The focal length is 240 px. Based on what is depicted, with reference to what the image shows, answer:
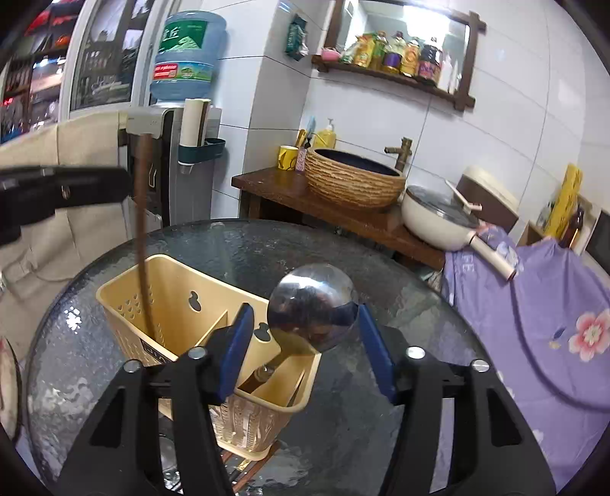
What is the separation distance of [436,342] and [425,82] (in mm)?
935

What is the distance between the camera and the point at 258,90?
28.55 inches

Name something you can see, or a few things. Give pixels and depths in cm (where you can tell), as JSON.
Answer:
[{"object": "round dark glass table", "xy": [343, 252]}, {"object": "steel spoon", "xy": [313, 305], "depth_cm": 11.2}, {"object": "chopsticks", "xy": [142, 214]}]

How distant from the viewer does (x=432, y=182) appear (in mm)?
941

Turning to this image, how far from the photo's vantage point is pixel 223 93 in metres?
0.765

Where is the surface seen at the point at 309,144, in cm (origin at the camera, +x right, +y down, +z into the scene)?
(2.1, -46.5, 100.3)

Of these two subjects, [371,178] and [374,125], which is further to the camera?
[374,125]

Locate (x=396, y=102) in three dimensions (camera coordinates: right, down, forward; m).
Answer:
(0.413, -0.653, 0.861)

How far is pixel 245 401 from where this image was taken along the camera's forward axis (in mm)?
88

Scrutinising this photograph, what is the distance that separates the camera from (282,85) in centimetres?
82.2

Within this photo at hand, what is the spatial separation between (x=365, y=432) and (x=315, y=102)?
4.069ft

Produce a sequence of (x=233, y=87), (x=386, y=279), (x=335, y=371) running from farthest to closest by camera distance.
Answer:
(x=233, y=87)
(x=386, y=279)
(x=335, y=371)

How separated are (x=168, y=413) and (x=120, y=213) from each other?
107.8 cm

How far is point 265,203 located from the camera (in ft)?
2.881

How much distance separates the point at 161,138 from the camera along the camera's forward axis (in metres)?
0.623

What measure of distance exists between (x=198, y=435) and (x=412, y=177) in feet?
3.720

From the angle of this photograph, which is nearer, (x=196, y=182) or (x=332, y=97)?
(x=196, y=182)

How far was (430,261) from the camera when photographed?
0.637 metres
